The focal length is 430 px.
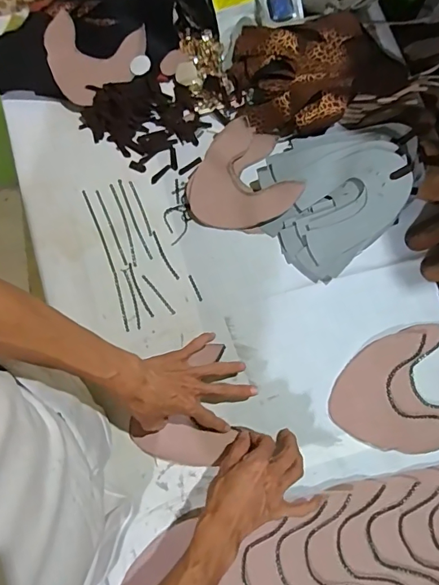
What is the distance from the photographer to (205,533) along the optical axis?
0.479 meters

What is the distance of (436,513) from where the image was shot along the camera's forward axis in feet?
2.013

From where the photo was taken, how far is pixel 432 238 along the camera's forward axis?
68.7cm

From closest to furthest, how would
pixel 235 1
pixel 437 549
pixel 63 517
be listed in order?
1. pixel 63 517
2. pixel 437 549
3. pixel 235 1

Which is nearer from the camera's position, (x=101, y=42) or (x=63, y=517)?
(x=63, y=517)

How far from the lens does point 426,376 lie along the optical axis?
2.139 ft

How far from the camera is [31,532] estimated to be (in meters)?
0.304

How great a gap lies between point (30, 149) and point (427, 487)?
793 mm

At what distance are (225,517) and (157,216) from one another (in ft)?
1.426

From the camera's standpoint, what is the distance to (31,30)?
714 millimetres

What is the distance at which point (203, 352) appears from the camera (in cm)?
64.2

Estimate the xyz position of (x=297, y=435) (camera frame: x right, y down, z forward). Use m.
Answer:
(0.111, 0.206, 0.634)

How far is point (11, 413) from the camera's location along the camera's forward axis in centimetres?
35.6

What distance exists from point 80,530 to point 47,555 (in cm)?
6.8

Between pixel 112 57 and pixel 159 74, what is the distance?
0.275 feet

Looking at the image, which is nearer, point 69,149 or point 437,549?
point 437,549

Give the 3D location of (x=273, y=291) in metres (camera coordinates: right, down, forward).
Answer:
(0.083, -0.001, 0.678)

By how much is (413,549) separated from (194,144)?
677 millimetres

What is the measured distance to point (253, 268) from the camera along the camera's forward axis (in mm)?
682

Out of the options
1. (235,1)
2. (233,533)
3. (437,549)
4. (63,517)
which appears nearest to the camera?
(63,517)

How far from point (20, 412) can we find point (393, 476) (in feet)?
1.672

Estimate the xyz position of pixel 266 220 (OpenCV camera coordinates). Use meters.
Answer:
(0.074, -0.114, 0.691)

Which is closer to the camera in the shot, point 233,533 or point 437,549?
point 233,533
